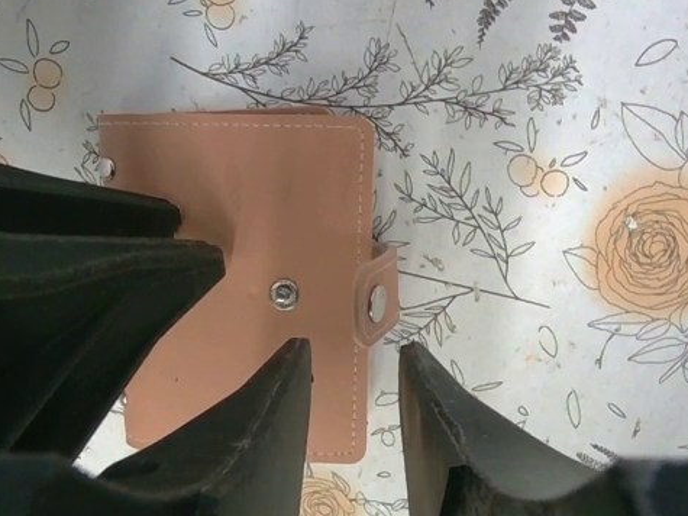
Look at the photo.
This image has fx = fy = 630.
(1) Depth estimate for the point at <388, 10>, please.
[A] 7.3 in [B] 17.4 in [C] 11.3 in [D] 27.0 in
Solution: [A]
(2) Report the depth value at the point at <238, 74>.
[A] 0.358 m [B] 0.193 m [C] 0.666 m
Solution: [B]
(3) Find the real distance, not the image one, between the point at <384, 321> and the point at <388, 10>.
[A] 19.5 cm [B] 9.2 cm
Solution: [B]
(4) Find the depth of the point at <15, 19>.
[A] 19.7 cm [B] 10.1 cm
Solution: [A]
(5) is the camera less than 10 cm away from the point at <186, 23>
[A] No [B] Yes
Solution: [A]
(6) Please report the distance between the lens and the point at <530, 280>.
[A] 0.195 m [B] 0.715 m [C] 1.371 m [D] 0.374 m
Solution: [A]
